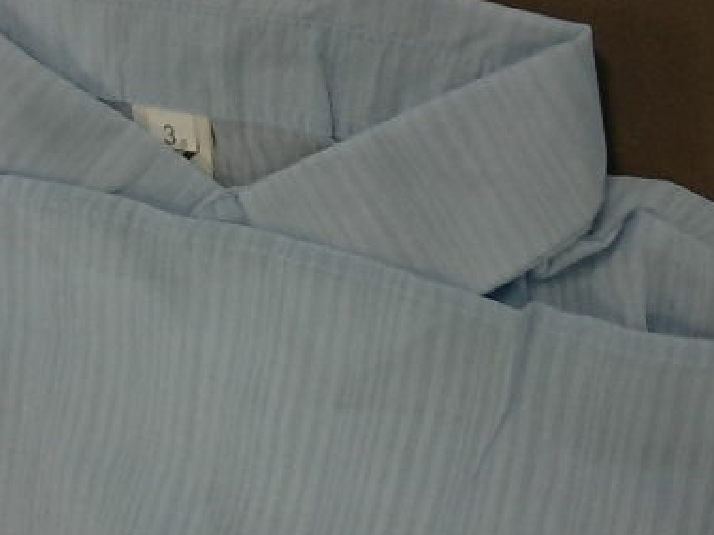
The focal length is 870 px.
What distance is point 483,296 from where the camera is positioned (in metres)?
0.239

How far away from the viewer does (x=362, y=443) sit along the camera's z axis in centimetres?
26.7

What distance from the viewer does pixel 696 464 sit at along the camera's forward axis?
0.238 metres

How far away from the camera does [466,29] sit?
0.214 metres

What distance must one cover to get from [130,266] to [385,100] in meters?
0.098

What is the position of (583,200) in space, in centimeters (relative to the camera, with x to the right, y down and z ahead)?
(5.7, -1.7, 21.9)

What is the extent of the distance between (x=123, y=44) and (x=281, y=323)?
0.093m

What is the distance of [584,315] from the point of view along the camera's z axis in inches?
9.15

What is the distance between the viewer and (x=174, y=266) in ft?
0.866

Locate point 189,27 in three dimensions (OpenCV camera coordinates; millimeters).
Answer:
(-46, -65, 232)

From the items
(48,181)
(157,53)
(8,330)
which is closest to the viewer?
(157,53)

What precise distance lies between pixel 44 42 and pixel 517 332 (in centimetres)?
15.8

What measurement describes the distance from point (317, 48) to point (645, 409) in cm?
13.0

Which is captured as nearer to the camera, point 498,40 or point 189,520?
point 498,40

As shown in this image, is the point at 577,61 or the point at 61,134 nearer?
the point at 577,61

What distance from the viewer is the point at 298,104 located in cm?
23.3

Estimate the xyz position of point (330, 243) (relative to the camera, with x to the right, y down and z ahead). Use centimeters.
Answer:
(-0.7, -0.7, 24.6)

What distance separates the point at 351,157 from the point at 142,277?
0.080 m

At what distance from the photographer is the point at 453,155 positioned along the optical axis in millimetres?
224

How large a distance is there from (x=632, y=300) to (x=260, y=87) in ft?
0.370

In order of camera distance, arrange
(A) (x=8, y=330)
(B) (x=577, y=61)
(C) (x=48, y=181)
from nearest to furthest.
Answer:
(B) (x=577, y=61) → (C) (x=48, y=181) → (A) (x=8, y=330)

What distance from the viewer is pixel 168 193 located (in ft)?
0.836

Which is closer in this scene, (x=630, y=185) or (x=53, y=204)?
(x=630, y=185)
